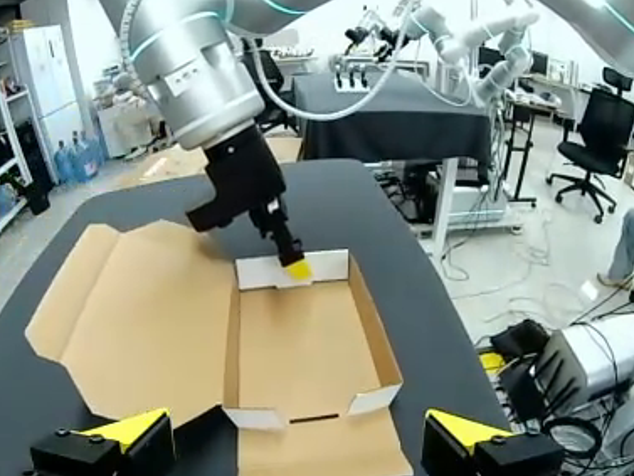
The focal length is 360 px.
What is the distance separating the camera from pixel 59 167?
3.111m

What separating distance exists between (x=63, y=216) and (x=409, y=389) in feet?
10.595

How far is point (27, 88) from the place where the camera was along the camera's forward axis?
8.635ft

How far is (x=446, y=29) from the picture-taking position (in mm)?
1160

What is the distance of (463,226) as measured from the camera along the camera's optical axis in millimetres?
1845

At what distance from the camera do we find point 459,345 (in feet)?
1.140

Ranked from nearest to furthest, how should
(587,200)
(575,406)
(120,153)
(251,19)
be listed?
(251,19) < (575,406) < (587,200) < (120,153)

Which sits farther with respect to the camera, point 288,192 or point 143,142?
point 143,142

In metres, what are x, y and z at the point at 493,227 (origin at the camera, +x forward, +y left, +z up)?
(2.007, -1.086, 0.092)

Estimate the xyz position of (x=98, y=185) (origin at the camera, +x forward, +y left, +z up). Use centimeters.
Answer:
(301.8, 213.0, 58.8)

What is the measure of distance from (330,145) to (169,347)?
3.593 ft

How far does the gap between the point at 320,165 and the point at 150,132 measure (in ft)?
12.070

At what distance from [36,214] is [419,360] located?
12.039 ft

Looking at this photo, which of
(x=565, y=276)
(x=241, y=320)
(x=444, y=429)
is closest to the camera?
(x=444, y=429)

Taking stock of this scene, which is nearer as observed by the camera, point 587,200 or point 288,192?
point 288,192

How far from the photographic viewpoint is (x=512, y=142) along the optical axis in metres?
2.044

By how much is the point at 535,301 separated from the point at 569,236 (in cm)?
86.2

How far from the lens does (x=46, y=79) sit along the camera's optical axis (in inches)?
112.51

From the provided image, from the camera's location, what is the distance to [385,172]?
85.93 inches

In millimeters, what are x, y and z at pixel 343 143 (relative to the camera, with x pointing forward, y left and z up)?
(1261, -99, 344)

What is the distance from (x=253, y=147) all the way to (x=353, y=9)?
4913mm

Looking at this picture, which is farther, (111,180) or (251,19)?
(111,180)

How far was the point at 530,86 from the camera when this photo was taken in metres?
4.136
